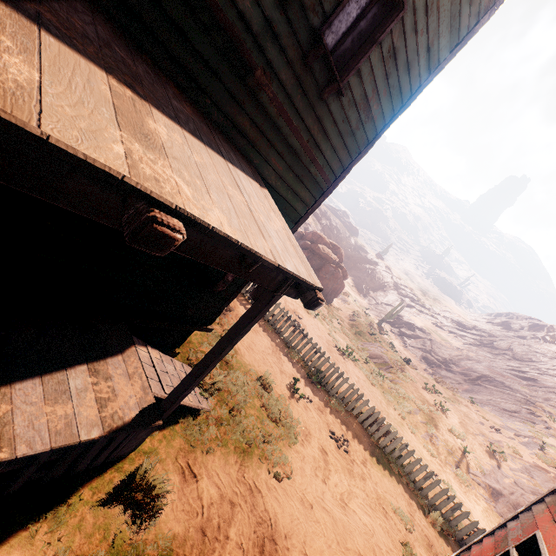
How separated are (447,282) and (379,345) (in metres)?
68.0

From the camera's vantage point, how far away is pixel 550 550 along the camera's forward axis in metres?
2.71

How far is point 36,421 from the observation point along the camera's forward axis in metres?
2.69

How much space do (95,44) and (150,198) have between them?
1278mm

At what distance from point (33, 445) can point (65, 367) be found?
0.94 m

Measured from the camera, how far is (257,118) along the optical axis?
12.1ft

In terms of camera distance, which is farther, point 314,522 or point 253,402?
point 253,402

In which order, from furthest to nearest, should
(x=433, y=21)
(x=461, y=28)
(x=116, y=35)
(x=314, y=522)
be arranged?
(x=314, y=522)
(x=461, y=28)
(x=433, y=21)
(x=116, y=35)

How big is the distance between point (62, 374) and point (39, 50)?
326 cm

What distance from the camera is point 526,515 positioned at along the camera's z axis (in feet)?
12.7

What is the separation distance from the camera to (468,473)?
13.4 m

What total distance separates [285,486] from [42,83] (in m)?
6.77

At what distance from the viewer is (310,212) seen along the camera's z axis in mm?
5668

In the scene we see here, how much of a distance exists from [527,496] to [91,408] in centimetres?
1959

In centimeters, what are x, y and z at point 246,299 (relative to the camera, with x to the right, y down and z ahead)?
(-144, 97, 1263)

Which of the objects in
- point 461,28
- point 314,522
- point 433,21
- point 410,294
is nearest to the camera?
point 433,21

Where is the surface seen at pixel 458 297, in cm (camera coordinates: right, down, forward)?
(4997, 542, 7706)

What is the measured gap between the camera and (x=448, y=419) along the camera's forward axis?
16.4 metres

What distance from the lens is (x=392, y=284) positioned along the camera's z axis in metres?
56.0

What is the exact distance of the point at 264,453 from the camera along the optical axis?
19.2 ft

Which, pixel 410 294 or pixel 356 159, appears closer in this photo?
pixel 356 159

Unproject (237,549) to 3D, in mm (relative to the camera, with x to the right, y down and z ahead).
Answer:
(-586, 3941, 4035)

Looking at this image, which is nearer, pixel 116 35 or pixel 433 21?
pixel 116 35
